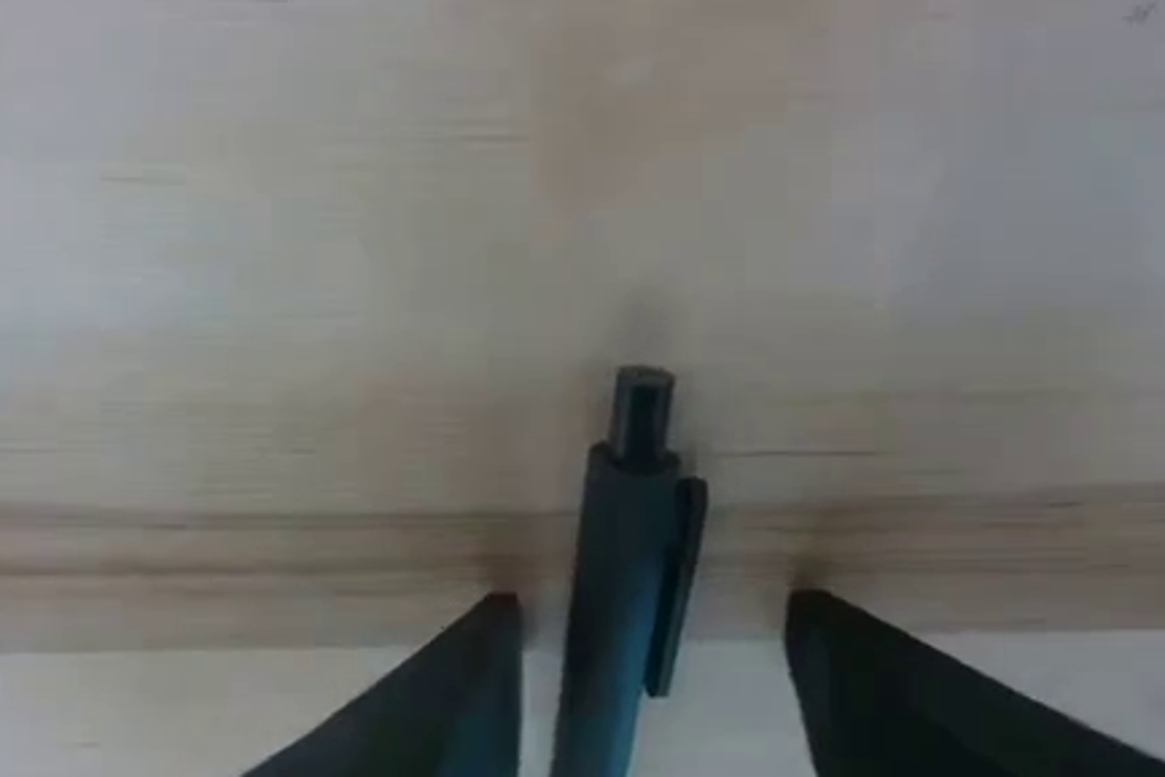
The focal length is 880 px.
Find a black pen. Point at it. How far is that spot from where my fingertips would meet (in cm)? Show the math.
Where the fingertips would meet: at (659, 620), depth ≈ 10.9 cm
Black pen: at (614, 657), depth ≈ 9.5 cm
Forward = object depth − fingertip depth = 9.5 − 10.9 = -1.4 cm
Right of the fingertips ≈ -0.6 cm
Down from the fingertips ≈ 0.2 cm
Distance = √(forward² + right² + down²) = √((-1.4)² + (-0.6)² + 0.2²) = 1.5 cm
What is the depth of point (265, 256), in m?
0.084
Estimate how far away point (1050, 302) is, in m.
0.086
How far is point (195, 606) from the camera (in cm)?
10.0
